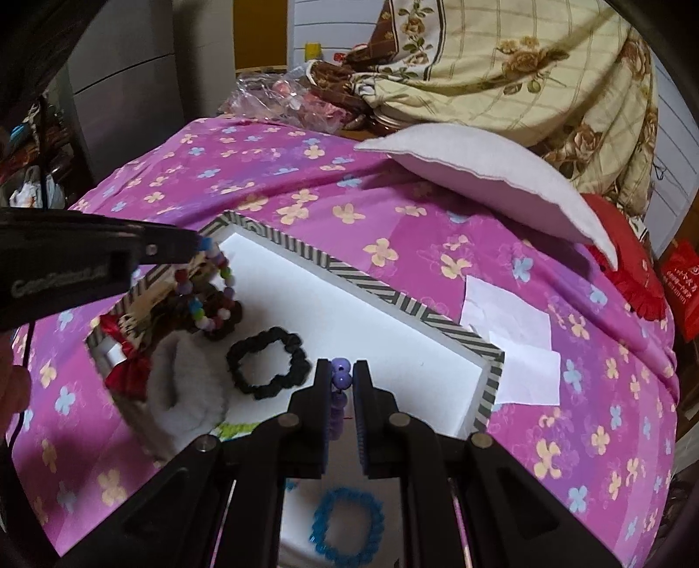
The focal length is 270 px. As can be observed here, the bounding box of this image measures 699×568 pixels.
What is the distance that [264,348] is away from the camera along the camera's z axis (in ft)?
0.74

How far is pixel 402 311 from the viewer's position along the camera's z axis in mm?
237

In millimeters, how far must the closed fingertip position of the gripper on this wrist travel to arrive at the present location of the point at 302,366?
86

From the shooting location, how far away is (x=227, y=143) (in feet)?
1.66

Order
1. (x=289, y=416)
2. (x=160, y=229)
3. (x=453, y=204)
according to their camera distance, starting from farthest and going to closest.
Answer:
(x=453, y=204), (x=160, y=229), (x=289, y=416)

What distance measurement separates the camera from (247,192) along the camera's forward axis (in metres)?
0.34

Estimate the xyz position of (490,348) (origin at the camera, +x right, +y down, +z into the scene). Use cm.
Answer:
(13.2, 4.3, 20.0)

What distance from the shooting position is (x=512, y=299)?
0.27m

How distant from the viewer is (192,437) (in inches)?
6.26

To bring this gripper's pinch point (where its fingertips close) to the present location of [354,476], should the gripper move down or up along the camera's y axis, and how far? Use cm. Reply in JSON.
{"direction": "down", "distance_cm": 9.6}

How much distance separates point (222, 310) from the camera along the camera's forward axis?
219 millimetres

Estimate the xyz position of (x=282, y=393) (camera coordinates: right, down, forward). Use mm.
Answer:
(-45, 77, 204)

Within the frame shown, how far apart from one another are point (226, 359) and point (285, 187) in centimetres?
26.5

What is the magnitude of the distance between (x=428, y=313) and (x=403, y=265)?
9.4 centimetres

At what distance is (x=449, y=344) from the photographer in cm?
22.8

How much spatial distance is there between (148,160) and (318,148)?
1.450 feet

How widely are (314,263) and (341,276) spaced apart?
0.03 metres

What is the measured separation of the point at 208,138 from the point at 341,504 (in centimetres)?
72.8

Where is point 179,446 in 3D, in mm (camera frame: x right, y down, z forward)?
(-123, 115, 158)

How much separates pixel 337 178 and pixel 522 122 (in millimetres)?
488

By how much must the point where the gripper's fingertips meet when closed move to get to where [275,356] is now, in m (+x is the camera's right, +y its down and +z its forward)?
(-0.054, 0.013, 0.094)

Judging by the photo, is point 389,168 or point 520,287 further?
point 389,168

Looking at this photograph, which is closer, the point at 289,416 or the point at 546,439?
the point at 289,416

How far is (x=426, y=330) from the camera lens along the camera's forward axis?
23.4 cm

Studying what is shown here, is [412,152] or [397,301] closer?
[397,301]

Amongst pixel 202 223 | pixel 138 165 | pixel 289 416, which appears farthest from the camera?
pixel 138 165

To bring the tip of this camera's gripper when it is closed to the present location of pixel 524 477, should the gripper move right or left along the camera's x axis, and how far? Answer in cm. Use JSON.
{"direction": "right", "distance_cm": 4.9}
